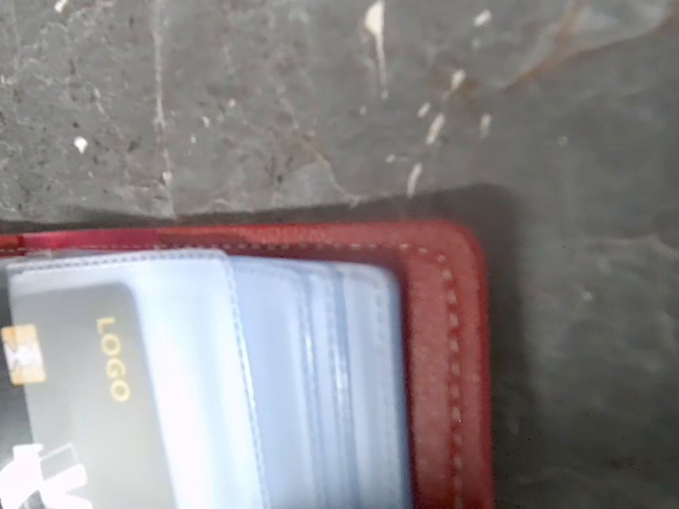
Q: Depth reading at the surface at 260,216? (in cm)
A: Looks like 9.2 cm.
Q: Depth estimate for the surface at 447,324, please. (in cm)
A: 7.7 cm or so.
Q: Estimate the true distance between the surface at 447,324 and the surface at 661,439. (in cm)
A: Roughly 2.7 cm.
Q: Any idea how far the surface at 91,124 is from the surface at 260,216? (in cm)
A: About 4.3 cm.
